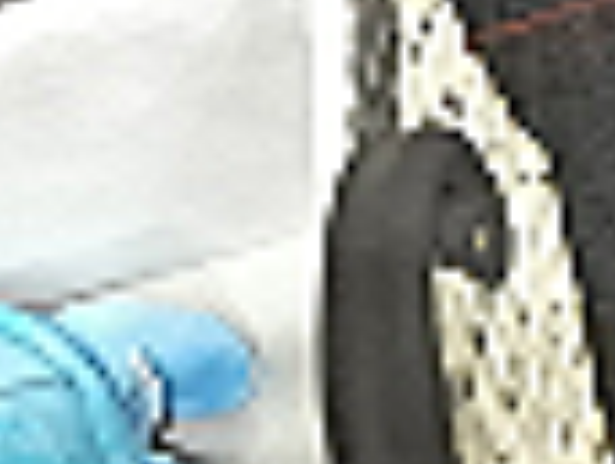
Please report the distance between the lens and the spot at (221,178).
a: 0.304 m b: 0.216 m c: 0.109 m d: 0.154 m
a
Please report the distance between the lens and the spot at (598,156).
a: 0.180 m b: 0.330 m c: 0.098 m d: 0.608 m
b
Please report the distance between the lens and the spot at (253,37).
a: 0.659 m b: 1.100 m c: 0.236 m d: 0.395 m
c
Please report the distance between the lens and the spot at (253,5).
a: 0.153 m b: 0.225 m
b
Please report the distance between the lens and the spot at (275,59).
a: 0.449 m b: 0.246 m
b
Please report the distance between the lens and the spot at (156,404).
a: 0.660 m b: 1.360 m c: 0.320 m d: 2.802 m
c
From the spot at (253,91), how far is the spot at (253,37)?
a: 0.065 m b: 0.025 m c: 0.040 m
b
